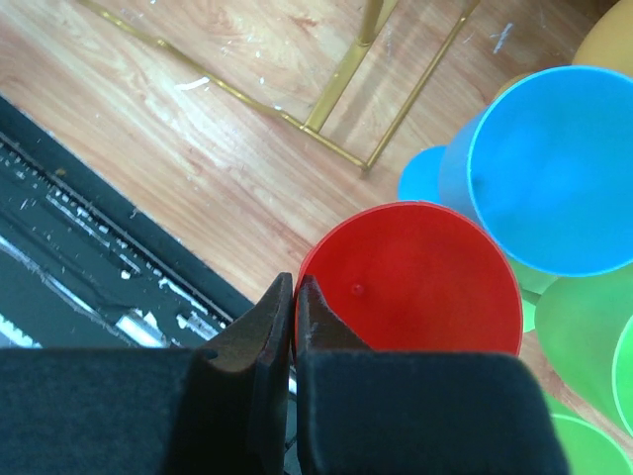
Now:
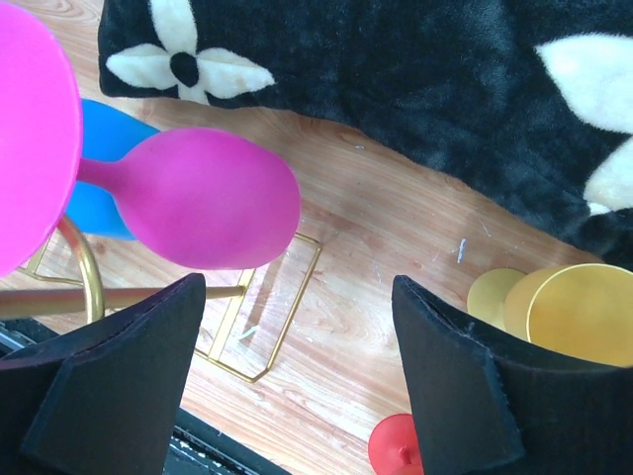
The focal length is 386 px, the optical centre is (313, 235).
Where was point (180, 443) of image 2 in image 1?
[77, 210]
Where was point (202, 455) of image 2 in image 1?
[104, 230]
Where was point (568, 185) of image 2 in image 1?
out of view
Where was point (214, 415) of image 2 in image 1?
[129, 182]
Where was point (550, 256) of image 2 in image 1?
hidden
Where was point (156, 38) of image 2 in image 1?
out of view
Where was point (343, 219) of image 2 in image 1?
out of view
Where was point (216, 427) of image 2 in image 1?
[129, 197]
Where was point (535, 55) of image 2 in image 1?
out of view
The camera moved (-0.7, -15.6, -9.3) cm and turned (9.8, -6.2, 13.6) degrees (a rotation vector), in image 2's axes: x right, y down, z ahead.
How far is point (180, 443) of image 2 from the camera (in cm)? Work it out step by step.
Same point in image 1: (77, 210)
Lens distortion: small
With the camera's turn undone = (77, 210) rotated by (-9.8, 6.2, -13.6) degrees = (136, 324)
Shift in y = 324 - 443 = -119 px
Pixels from centre = 324 - 235 = 89 px
Depth = (focal length * move down - pixels from centre * move ahead) / shift = (386 * (-15.6) - 89 * (-9.3)) / (-119) = (-6021.6 - (-827.7)) / (-119) = -5193.9 / (-119) = 43.6 cm
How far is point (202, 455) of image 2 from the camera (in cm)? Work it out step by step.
Same point in image 1: (104, 230)
Lens distortion: small
With the camera's turn undone = (104, 230) rotated by (-9.8, 6.2, -13.6) degrees = (163, 338)
Shift in y = 338 - 455 = -117 px
Pixels from centre = 338 - 235 = 103 px
Depth = (focal length * move down - pixels from centre * move ahead) / shift = (386 * (-15.6) - 103 * (-9.3)) / (-117) = (-6021.6 - (-957.9)) / (-117) = -5063.7 / (-117) = 43.3 cm
